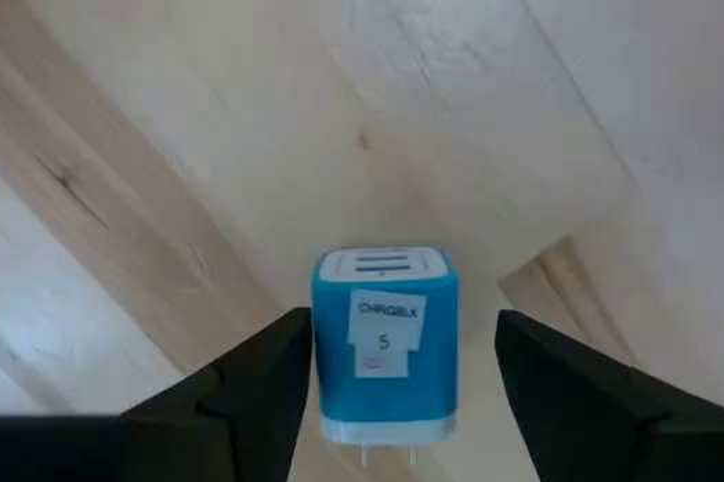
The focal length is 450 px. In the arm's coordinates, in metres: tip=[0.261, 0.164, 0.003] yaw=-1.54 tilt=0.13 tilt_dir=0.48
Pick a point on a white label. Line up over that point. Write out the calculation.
White label: at (384, 344)
Where the gripper would land: (408, 328)
Offset right in the picture ≈ -0.005 m
Offset up in the picture ≈ 0.006 m (measured parallel to the ground, though from here the point appears below the landing spot)
Picture right, in the arm's axes = (cos(yaw), sin(yaw)) = (cos(-1.54), sin(-1.54)) = (0.031, -1.000)
Picture up, in the arm's axes = (-sin(yaw), cos(yaw)) = (1.000, 0.031)
Move = offset right × picture right + offset up × picture up = -0.005 × (0.031, -1.000) + 0.006 × (1.000, 0.031) = (0.006, 0.005) m
Target = tip + move = (0.261, 0.164) + (0.006, 0.005) = (0.267, 0.169) m
Length of the move = √(0.006² + 0.005²) = 0.008 m
Lined up before moving (within 0.02 m)? 0.008 < 0.02, so yes
